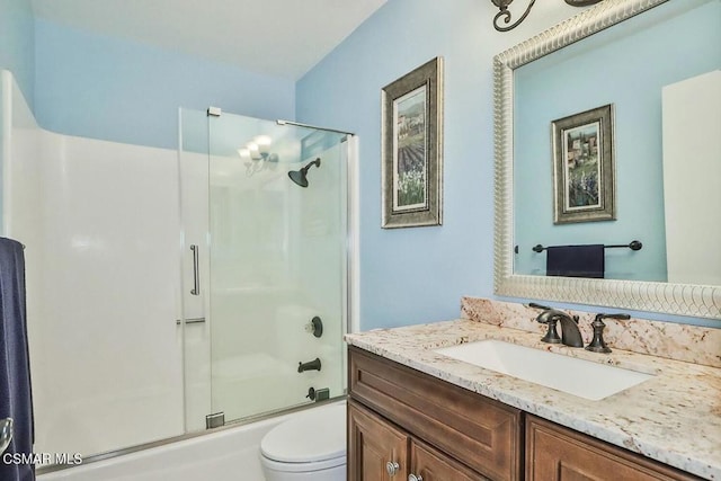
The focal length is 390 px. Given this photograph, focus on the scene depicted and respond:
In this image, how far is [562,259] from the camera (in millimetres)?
1252

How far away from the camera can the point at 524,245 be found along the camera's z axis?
136 centimetres

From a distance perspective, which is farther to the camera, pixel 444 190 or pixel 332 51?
pixel 332 51

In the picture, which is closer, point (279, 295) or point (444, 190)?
point (444, 190)

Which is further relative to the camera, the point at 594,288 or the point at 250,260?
the point at 250,260

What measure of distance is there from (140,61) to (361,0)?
146 cm

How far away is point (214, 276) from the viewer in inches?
84.7

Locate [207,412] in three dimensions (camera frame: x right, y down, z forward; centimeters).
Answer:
(-77, 87, 197)

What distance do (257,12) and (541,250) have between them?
1.87 metres

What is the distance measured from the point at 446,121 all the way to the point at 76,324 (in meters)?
2.27

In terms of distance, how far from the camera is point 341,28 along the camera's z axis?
2.22 m

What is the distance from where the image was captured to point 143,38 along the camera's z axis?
2369 mm

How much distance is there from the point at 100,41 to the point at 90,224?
43.5 inches

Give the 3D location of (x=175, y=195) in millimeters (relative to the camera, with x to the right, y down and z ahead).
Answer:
(-1175, -286, 2473)

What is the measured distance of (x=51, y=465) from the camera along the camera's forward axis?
163 centimetres

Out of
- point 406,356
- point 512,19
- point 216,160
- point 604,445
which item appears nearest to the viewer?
point 604,445

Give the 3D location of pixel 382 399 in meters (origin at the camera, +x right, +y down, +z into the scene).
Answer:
(0.06, 0.46, 1.12)

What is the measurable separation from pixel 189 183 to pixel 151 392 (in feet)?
4.24

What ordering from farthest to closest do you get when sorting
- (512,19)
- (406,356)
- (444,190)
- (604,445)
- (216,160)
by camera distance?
(216,160) > (444,190) > (512,19) > (406,356) > (604,445)

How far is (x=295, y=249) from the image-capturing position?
95.0 inches

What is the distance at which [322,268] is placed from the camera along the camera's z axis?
2402mm

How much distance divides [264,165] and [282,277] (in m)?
0.69

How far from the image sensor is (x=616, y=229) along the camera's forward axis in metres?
1.14
